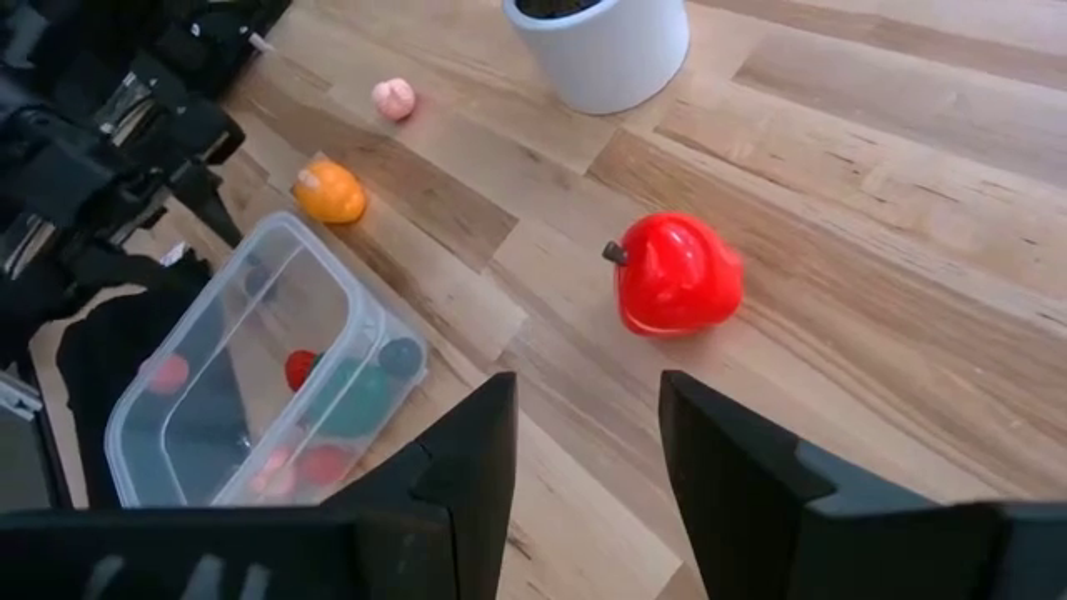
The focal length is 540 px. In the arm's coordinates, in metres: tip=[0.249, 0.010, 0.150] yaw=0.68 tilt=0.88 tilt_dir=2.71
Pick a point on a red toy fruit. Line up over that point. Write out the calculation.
Red toy fruit: at (679, 269)
Spot straight below the gripper: (737, 470)
Gap right in the image ≈ -0.005 m
Gap up in the image ≈ 0.080 m
Image right, in the arm's axes = (cos(yaw), sin(yaw)) = (cos(0.68), sin(0.68)) = (0.778, 0.629)
Image up, in the arm's axes = (-sin(yaw), cos(yaw)) = (-0.629, 0.778)
Move = gap right * image right + gap up * image up = -0.005 * (0.778, 0.629) + 0.080 * (-0.629, 0.778) = (-0.054, 0.059) m
Goal = tip + move = (0.249, 0.010) + (-0.054, 0.059) = (0.195, 0.069) m
Length of the move = sqrt((-0.054)^2 + 0.059^2) = 0.080 m
Lined up before moving (within 0.02 m)? 0.080 >= 0.02, so no
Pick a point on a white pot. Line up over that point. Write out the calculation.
White pot: at (609, 50)
Spot straight below the gripper: (737, 470)
Gap right in the image ≈ -0.030 m
Gap up in the image ≈ 0.217 m
Image right, in the arm's axes = (cos(yaw), sin(yaw)) = (cos(0.68), sin(0.68)) = (0.778, 0.629)
Image up, in the arm's axes = (-sin(yaw), cos(yaw)) = (-0.629, 0.778)
Move = gap right * image right + gap up * image up = -0.030 * (0.778, 0.629) + 0.217 * (-0.629, 0.778) = (-0.160, 0.150) m
Goal = tip + move = (0.249, 0.010) + (-0.160, 0.150) = (0.089, 0.160) m
Length of the move = sqrt((-0.160)^2 + 0.150^2) = 0.219 m
Lined up before moving (within 0.02 m)? 0.219 >= 0.02, so no
